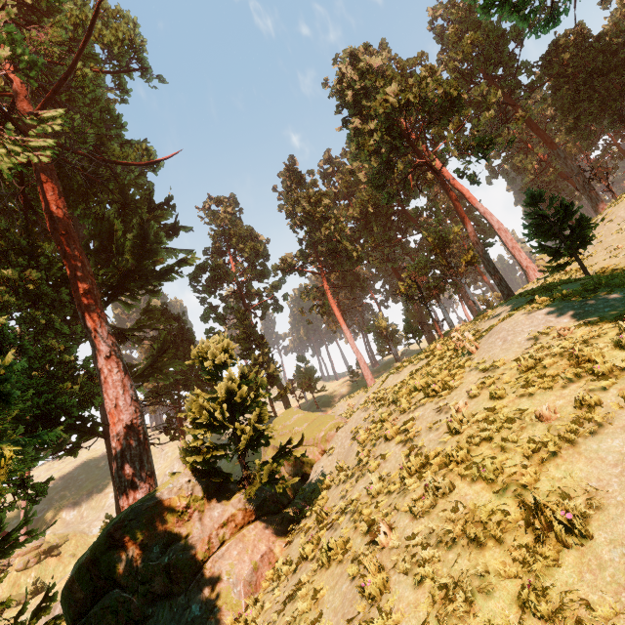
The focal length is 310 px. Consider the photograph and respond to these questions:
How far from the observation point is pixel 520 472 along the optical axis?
5512 mm

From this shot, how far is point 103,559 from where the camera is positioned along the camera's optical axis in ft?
33.1

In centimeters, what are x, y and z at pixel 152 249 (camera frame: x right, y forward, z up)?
(-1357, 2656, 535)

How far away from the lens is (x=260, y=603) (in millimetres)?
8359

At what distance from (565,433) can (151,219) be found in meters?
33.8

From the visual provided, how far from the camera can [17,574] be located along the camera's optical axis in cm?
4038

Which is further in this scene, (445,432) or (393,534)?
(445,432)

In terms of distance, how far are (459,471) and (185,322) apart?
38.8 m

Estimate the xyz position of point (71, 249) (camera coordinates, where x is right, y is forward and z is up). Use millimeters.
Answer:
(-12674, 16453, 3316)

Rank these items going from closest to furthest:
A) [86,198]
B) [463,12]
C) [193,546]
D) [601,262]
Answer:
[193,546], [601,262], [86,198], [463,12]

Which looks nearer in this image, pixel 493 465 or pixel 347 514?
pixel 493 465

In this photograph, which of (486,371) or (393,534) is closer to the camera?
(393,534)

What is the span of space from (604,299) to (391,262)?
34875mm

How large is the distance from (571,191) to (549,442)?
71489mm

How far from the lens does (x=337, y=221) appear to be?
3831cm

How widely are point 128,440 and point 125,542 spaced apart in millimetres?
5128

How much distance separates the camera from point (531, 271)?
88.3 feet

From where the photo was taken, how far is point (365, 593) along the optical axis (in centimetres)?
512

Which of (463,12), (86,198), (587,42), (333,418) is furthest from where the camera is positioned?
(463,12)

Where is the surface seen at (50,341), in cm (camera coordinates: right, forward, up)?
(-1690, 2014, -186)

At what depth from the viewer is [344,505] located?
8797 mm

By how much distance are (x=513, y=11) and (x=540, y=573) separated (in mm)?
17158

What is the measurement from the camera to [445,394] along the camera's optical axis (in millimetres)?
9711
